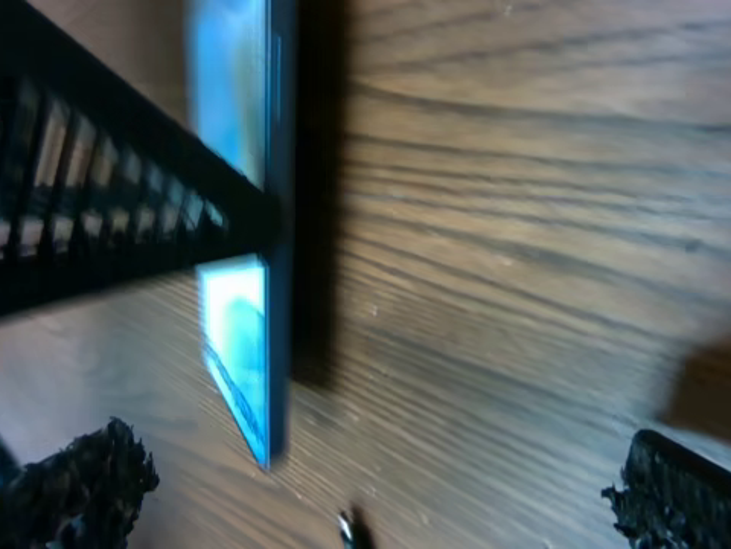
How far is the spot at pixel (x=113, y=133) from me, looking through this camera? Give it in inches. 3.8 inches.
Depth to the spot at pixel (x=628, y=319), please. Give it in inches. 4.1 inches.
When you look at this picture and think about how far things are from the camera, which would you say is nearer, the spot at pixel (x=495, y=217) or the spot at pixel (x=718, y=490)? The spot at pixel (x=718, y=490).
